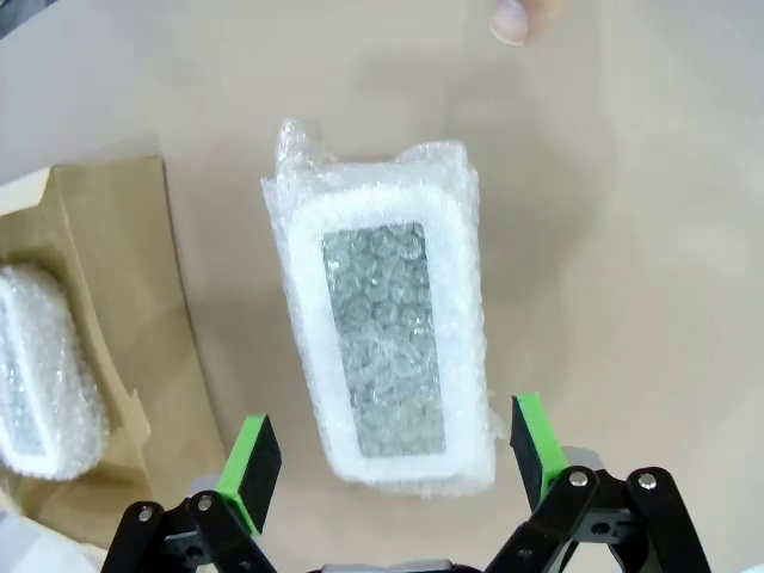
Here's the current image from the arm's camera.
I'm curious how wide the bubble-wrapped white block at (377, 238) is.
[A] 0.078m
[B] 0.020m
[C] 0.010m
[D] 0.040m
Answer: [A] 0.078m
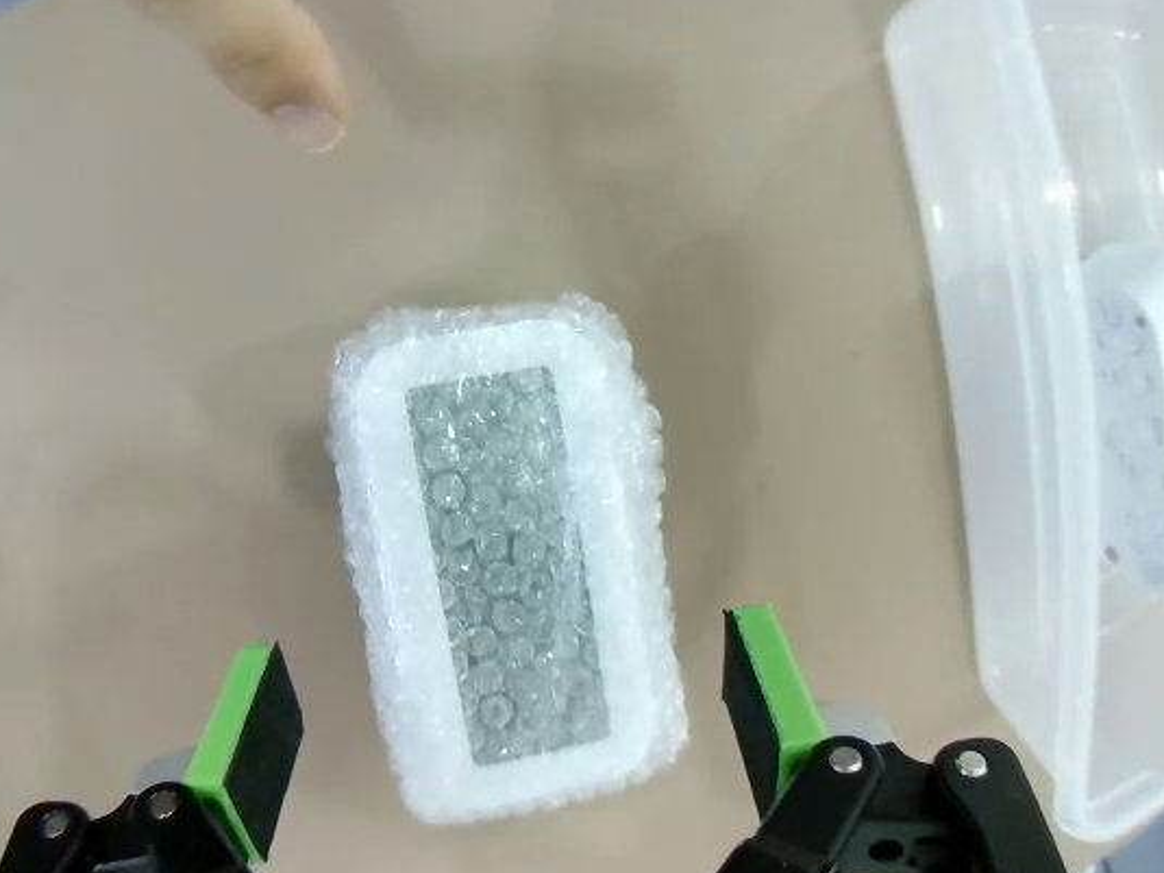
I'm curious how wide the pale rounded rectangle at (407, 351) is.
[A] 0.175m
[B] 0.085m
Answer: [B] 0.085m
